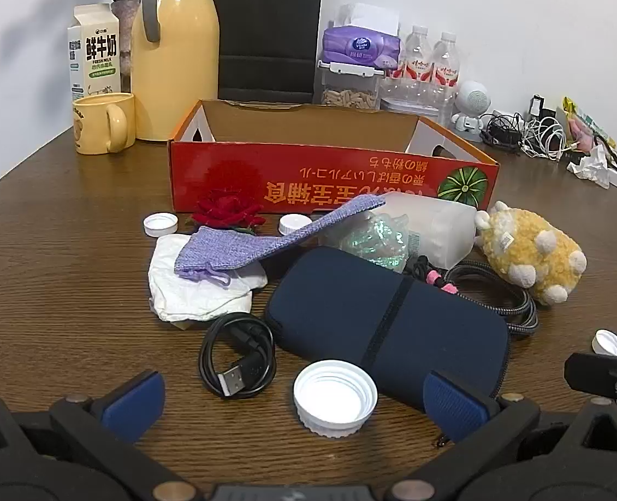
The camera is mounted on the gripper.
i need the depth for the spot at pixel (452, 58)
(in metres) 0.773 metres
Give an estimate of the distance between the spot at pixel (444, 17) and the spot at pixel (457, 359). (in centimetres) 82.4 centimetres
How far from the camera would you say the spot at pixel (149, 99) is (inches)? 21.5 inches
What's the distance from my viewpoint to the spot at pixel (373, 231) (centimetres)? 26.7 centimetres
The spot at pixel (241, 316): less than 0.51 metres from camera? yep
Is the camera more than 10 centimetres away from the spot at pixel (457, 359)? yep
